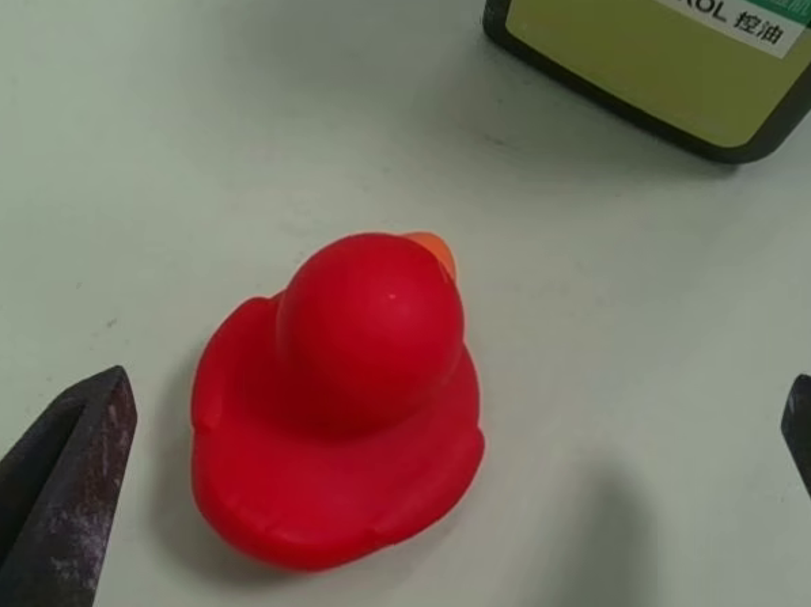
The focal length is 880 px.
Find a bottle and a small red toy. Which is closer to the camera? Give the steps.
Bottle: pixel (704, 30), depth ≈ 14.3 cm
Small red toy: pixel (336, 380), depth ≈ 11.7 cm
Depths: 11.7 < 14.3
Answer: small red toy
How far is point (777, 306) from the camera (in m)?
0.164
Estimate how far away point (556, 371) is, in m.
0.157
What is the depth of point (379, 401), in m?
0.118
